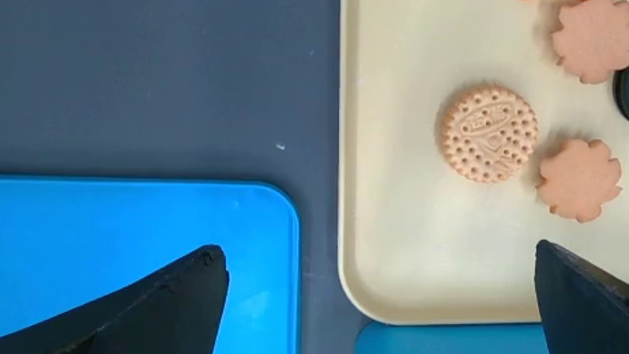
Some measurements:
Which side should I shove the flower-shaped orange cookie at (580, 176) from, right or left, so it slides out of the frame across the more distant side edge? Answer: right
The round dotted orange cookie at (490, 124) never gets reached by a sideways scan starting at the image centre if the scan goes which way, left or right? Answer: left
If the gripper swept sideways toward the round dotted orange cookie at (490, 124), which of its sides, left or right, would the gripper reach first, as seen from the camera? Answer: left
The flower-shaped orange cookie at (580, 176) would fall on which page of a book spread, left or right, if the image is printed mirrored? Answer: left
